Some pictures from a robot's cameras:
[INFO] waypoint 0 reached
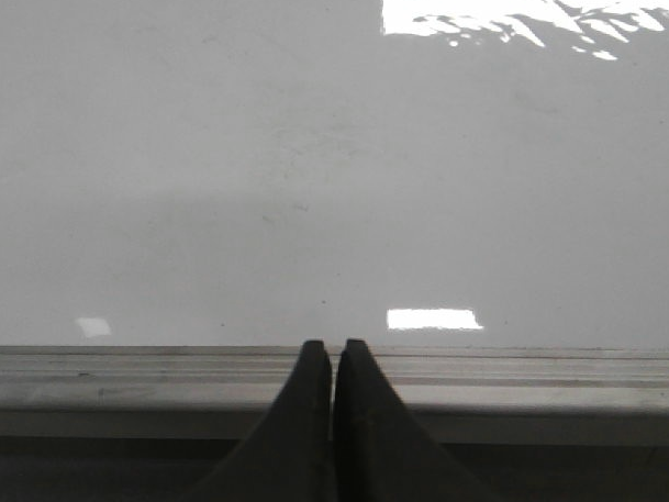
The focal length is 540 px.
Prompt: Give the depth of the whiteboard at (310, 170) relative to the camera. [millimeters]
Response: ~191 mm.

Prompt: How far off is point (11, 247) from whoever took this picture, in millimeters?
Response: ~193 mm.

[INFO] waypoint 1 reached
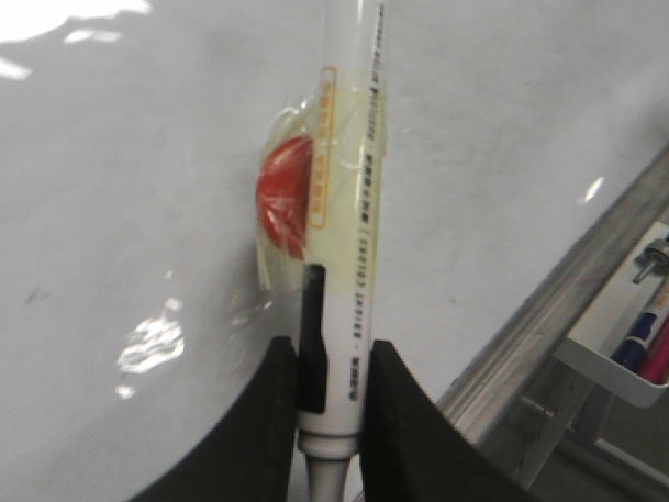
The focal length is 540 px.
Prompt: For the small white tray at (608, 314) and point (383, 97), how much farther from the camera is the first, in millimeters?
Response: ~309 mm.

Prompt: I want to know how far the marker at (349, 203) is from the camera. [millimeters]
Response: ~107 mm.

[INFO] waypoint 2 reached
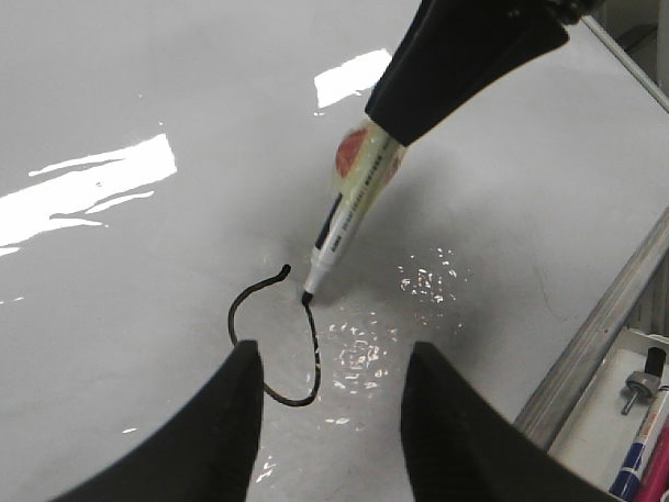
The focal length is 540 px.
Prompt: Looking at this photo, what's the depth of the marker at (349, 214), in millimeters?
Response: ~242 mm.

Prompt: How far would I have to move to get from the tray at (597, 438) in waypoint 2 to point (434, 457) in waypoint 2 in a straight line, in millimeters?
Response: ~454 mm.

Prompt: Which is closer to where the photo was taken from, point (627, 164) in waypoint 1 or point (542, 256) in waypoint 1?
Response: Point (542, 256) in waypoint 1.

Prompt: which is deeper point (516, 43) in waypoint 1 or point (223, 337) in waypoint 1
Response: Point (516, 43) in waypoint 1.

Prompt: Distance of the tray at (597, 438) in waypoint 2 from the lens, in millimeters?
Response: ~476 mm.

